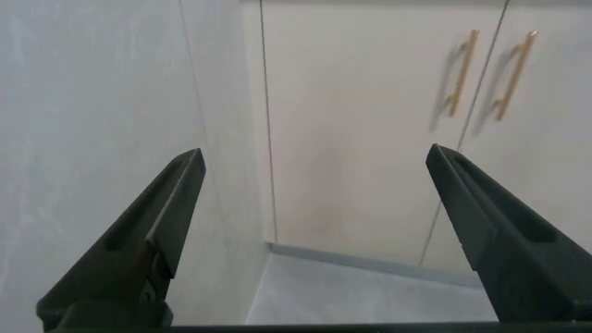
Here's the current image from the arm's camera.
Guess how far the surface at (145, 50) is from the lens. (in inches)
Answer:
Approximately 12.1in
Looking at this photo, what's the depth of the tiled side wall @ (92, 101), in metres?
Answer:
Approximately 0.253m
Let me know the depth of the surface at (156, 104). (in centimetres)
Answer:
Approximately 33.5cm
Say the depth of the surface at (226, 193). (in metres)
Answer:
Approximately 0.572m
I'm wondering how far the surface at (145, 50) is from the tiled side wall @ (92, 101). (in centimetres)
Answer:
Approximately 8.7cm
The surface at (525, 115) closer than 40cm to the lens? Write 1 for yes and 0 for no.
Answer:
0
